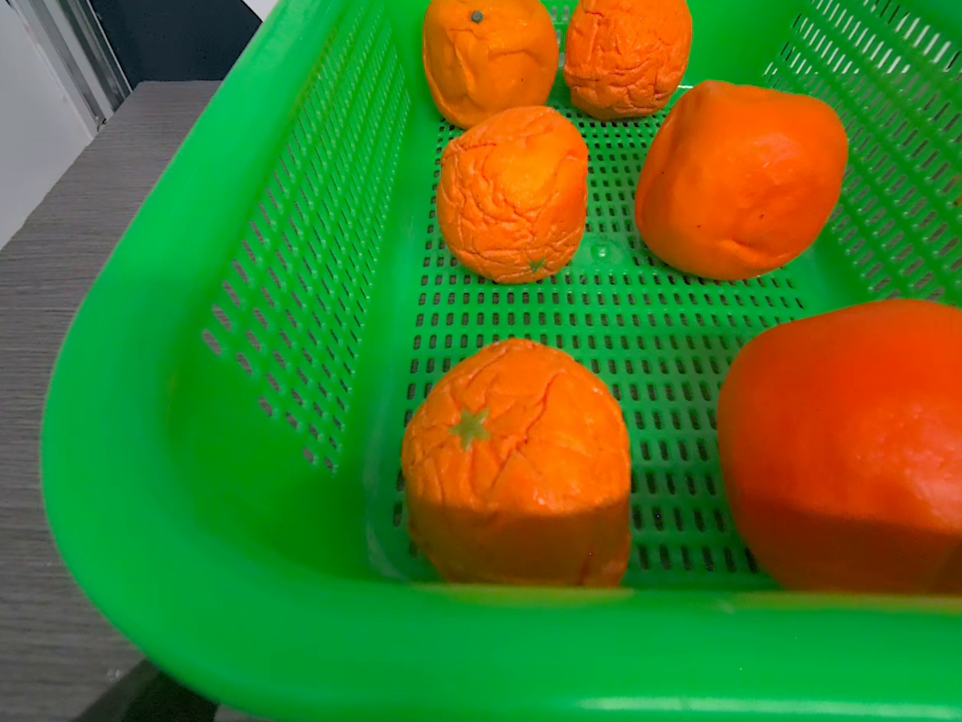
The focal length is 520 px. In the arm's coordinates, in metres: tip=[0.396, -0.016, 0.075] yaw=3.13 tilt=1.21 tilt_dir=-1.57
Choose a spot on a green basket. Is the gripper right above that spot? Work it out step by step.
Green basket: at (502, 678)
Where the gripper would land: (455, 655)
Gap right in the image ≈ 0.006 m
Gap up in the image ≈ -0.012 m
Image right, in the arm's axes = (cos(yaw), sin(yaw)) = (cos(3.13), sin(3.13)) = (-1.000, 0.012)
Image up, in the arm's axes = (-sin(yaw), cos(yaw)) = (-0.012, -1.000)
Move = gap right × image right + gap up × image up = 0.006 × (-1.000, 0.012) + (-0.012) × (-0.012, -1.000) = (-0.006, 0.012) m
New position = tip + move = (0.396, -0.016) + (-0.006, 0.012) = (0.390, -0.004) m
Distance to move = √((-0.006)² + 0.012²) = 0.013 m
Lined up (within 0.02 m)? 0.013 < 0.02, so yes
